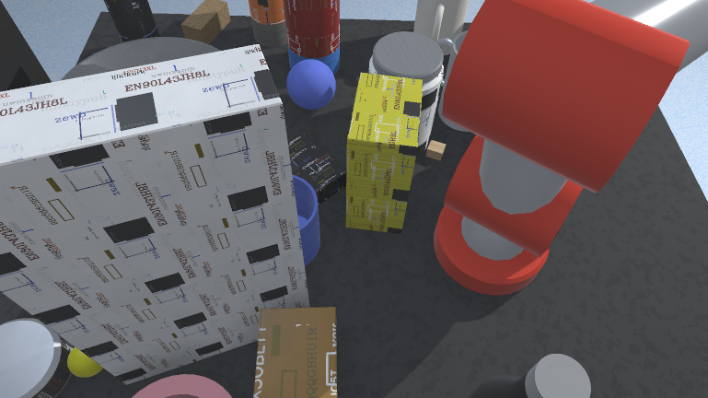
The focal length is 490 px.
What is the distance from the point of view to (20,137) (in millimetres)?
243

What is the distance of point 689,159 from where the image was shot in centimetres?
186.9

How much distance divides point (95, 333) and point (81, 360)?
0.341 ft

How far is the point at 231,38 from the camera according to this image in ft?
2.564

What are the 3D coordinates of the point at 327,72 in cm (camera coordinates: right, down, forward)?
(-3.4, -16.8, 65.3)

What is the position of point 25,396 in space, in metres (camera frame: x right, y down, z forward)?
(-0.285, 0.171, 0.434)

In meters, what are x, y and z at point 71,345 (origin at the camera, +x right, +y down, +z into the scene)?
(-0.275, 0.144, 0.488)

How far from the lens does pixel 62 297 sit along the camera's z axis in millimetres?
328

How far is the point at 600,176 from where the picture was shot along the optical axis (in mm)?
265

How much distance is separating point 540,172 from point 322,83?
1.238ft

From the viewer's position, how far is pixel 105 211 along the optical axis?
28.0 cm

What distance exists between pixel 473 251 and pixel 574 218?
0.538 ft

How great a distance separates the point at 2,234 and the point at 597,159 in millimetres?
320

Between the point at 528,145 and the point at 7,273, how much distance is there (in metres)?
0.312

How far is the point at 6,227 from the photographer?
264 mm

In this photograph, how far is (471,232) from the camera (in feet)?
1.675

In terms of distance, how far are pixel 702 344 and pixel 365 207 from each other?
38.9 centimetres

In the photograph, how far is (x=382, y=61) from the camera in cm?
53.9
